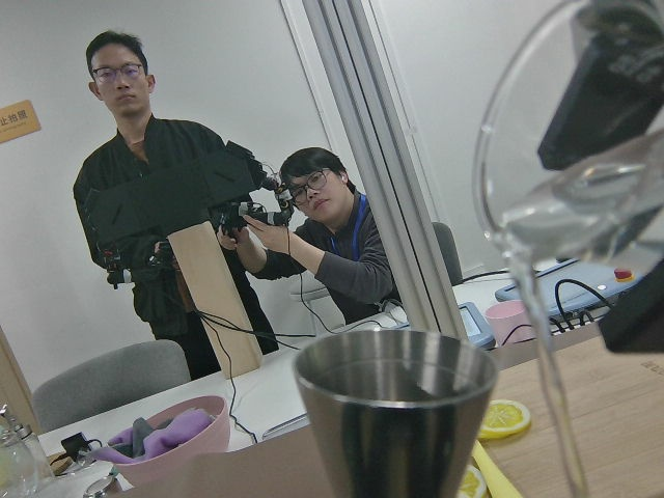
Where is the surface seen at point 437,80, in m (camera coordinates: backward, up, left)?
(-2.470, 0.878, -0.536)

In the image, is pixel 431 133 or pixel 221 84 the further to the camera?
pixel 431 133

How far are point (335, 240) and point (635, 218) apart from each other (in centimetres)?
118.8

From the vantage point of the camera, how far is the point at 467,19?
2.439 meters

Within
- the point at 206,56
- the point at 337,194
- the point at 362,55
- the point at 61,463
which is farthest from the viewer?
the point at 206,56

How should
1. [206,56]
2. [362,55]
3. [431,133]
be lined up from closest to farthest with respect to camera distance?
[362,55] < [206,56] < [431,133]

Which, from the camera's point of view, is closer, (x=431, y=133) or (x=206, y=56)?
(x=206, y=56)

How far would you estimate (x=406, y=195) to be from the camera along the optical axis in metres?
0.580

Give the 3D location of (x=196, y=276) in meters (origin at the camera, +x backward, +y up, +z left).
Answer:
(-1.123, -0.058, 0.316)

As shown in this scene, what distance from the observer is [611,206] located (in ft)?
0.741

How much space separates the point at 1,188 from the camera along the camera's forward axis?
2.282 meters

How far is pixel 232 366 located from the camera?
1139mm

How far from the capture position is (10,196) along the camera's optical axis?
2.293m

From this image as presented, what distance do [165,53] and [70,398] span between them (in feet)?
5.441

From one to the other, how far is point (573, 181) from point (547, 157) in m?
0.026

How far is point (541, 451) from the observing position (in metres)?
0.390

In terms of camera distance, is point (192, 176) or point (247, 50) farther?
point (247, 50)

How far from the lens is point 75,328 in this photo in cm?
240.9

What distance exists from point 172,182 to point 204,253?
0.182 meters

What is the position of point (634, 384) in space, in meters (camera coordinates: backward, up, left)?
(-0.431, -0.119, -0.270)

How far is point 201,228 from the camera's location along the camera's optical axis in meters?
1.116

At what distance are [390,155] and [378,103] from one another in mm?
61
